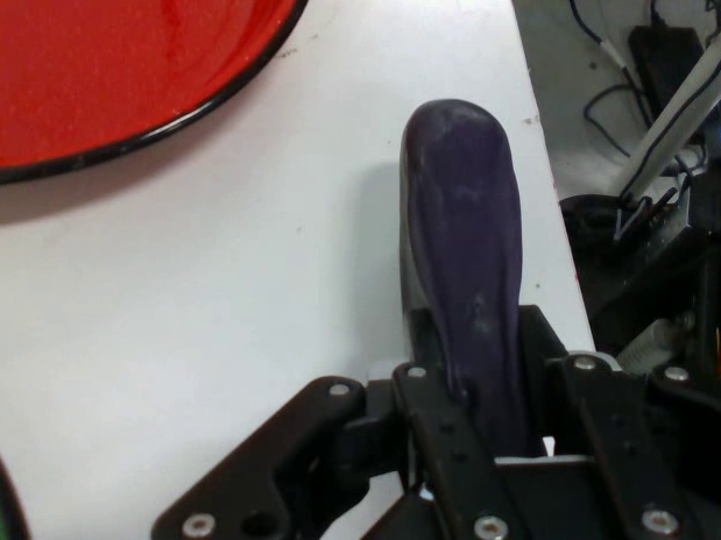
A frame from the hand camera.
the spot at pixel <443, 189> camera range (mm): 199
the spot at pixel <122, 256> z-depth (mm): 258
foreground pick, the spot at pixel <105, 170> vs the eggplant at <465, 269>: eggplant at <465, 269>
